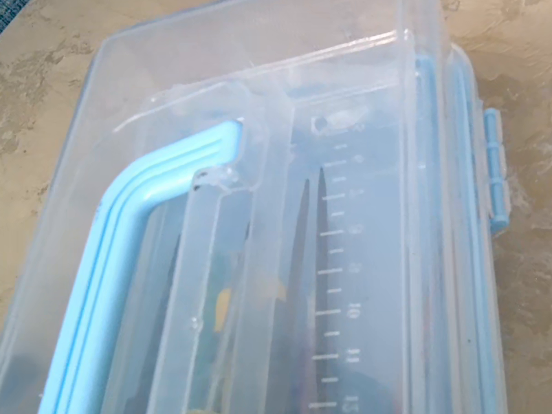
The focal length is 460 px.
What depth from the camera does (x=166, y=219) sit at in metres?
0.172

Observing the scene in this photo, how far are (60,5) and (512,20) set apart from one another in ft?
1.531

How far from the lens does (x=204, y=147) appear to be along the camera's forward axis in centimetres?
17.4

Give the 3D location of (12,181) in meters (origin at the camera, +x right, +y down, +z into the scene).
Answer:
(-0.208, -0.016, 0.455)

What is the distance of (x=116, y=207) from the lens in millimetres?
175

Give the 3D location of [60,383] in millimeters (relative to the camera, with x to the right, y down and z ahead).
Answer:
(-58, 47, 145)

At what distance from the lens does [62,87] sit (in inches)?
19.36

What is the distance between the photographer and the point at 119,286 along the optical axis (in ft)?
0.527

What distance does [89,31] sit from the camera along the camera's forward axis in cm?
52.1

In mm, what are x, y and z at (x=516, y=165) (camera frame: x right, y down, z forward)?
(132, -22, 237)

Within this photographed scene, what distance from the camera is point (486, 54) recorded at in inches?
11.16

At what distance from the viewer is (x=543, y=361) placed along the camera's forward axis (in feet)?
0.604

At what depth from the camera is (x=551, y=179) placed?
22.3 cm
